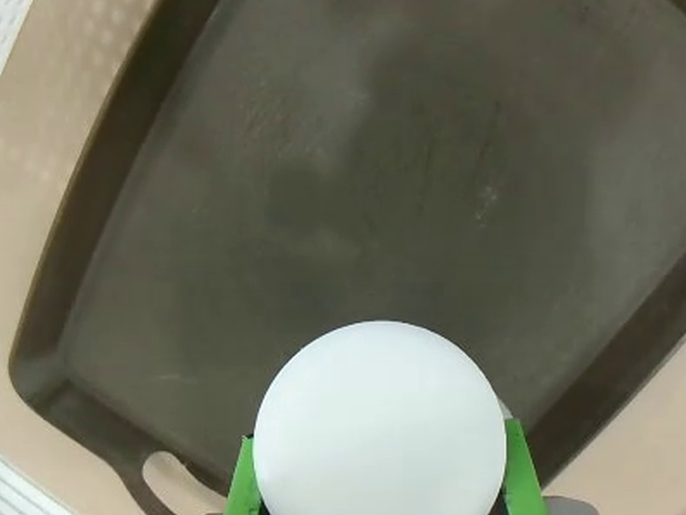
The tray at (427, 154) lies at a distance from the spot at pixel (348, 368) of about 18.0 centimetres.
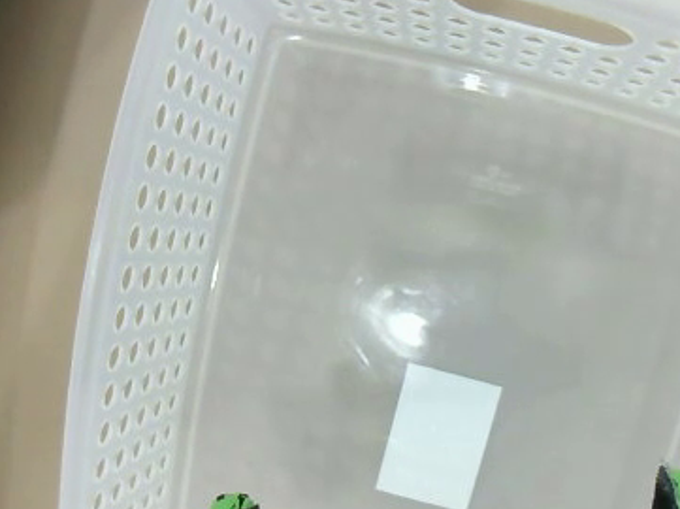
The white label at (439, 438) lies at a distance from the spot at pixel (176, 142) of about 14.0 centimetres.
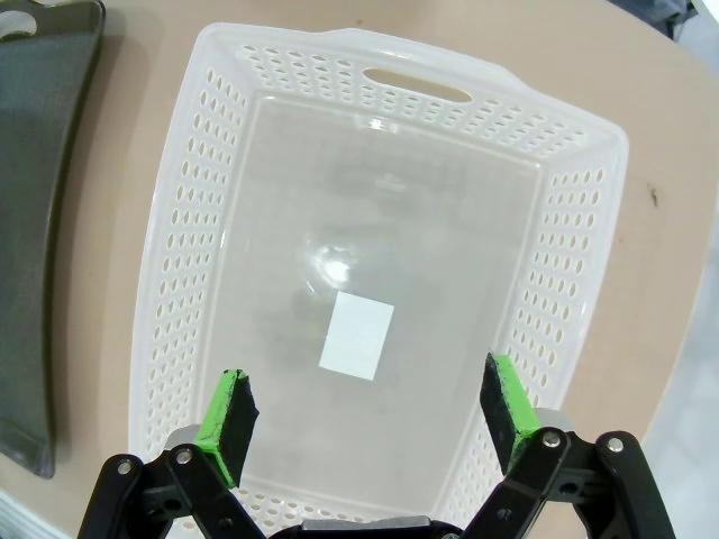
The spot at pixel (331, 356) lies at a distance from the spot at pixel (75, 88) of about 27.3 centimetres.
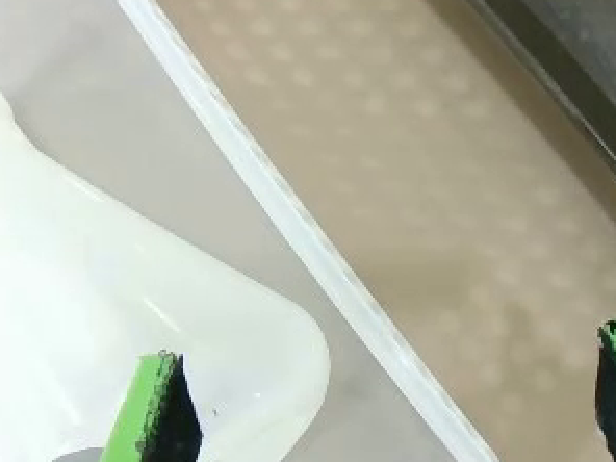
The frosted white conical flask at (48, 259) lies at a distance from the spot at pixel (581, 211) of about 18.2 centimetres.
